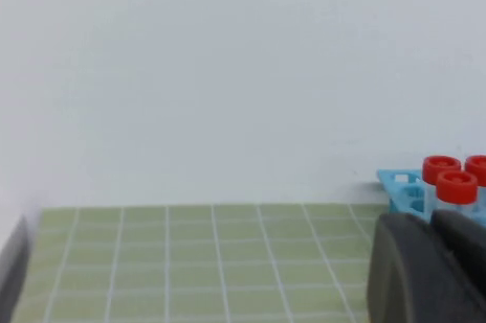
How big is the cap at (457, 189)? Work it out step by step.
Physical size ≈ 2.6 cm
Edge pixels: (457, 170), (457, 203)
Size in the image = 203 − 170 = 33 px
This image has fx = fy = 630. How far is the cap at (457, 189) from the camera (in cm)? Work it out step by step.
Distance from the camera = focal length × physical size / size in the image = 630 × 2.6 / 33 = 49.6 cm
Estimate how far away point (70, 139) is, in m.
0.713
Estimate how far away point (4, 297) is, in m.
0.649
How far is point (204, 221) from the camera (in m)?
0.699
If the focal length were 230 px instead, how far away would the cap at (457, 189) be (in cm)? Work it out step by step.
Distance from the camera = focal length × physical size / size in the image = 230 × 2.6 / 33 = 18.1 cm
